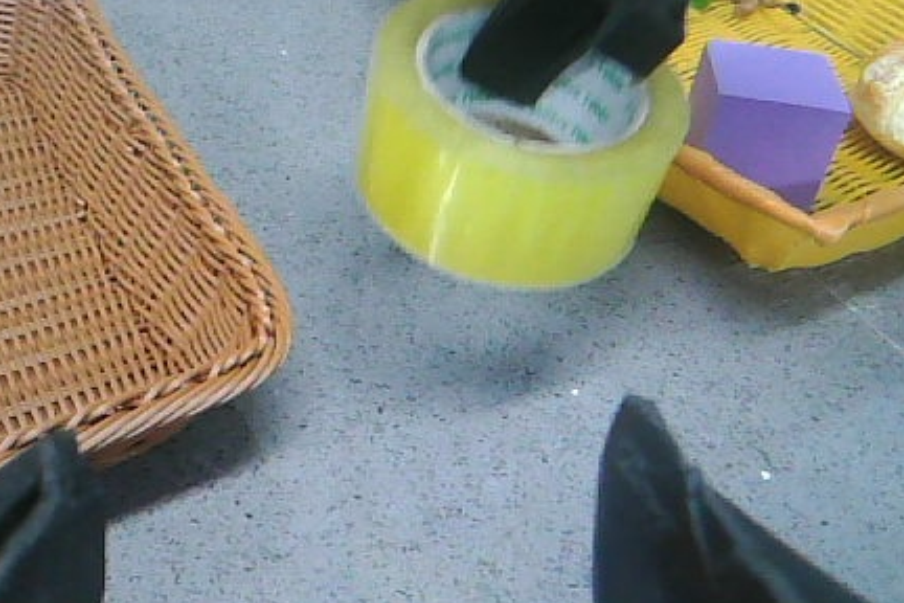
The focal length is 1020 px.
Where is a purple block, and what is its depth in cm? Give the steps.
Position in the image: (771, 105)
Edge pixels: (696, 82), (838, 143)
Apparent span = √((838 - 696)² + (143 - 82)²) = 155 px
Real span ≈ 7.0 cm
Depth = focal length × real span / apparent span = 1020 × 7.0 / 155 = 46.1 cm
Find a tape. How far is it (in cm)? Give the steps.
Position in the image: (501, 193)
Edge pixels: (369, 87), (647, 210)
Apparent span = √((647 - 369)² + (210 - 87)²) = 304 px
Real span ≈ 10.1 cm
Depth = focal length × real span / apparent span = 1020 × 10.1 / 304 = 33.9 cm
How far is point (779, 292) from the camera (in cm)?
49.0
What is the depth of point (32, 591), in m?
0.091
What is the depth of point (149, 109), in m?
0.454
